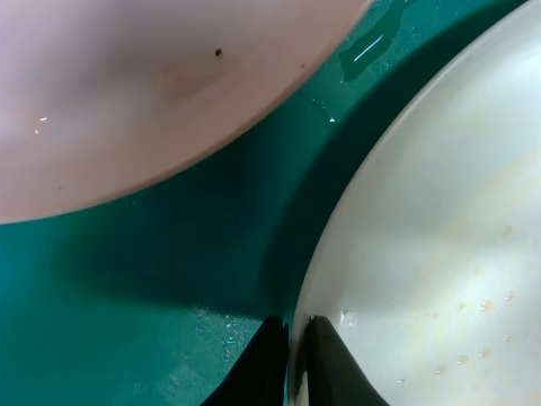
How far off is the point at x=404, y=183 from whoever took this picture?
9.2 cm

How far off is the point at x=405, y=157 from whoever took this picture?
9.1 cm

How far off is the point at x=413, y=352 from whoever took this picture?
10.6 cm

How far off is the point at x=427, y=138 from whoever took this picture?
9.0 cm

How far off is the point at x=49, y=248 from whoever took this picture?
9.5 cm

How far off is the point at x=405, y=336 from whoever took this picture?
10.4 cm

